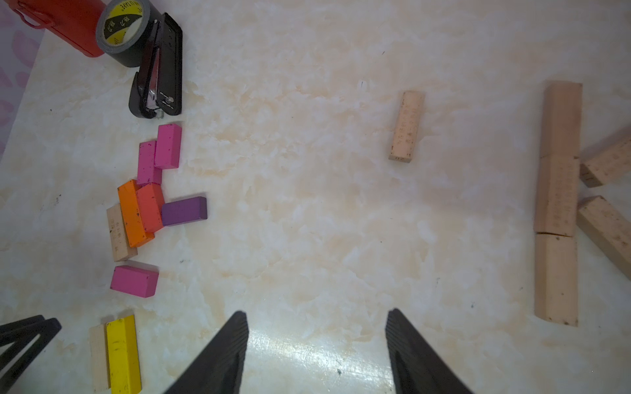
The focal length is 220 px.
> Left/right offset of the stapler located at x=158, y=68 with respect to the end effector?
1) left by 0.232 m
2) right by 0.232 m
1
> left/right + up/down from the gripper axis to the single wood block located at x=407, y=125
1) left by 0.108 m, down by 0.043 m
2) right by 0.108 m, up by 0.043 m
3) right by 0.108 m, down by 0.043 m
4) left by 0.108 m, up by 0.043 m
2
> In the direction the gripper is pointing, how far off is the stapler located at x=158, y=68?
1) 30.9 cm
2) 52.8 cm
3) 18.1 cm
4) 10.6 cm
1
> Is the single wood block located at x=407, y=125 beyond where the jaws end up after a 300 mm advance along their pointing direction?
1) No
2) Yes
1
